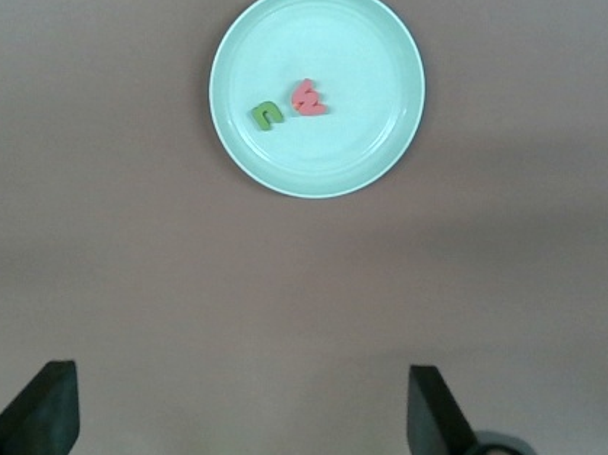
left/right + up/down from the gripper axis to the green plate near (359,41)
Right by 8.3 cm, up by 14.0 cm.
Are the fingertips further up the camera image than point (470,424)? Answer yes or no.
Yes.
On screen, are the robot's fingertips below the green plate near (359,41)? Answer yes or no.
Yes.
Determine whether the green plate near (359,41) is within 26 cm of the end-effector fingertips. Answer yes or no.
No.
